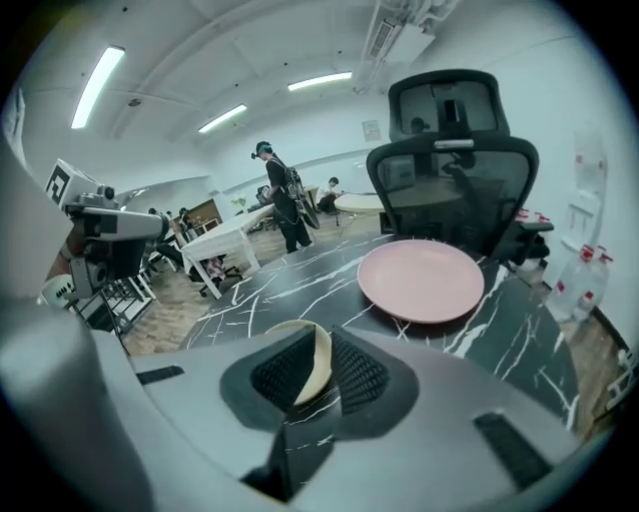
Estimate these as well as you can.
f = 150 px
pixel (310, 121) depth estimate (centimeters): 325.5
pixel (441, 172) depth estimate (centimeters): 31.1
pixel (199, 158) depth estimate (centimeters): 361.0
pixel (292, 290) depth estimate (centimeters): 37.0
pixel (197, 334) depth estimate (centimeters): 29.2
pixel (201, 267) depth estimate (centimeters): 144.1
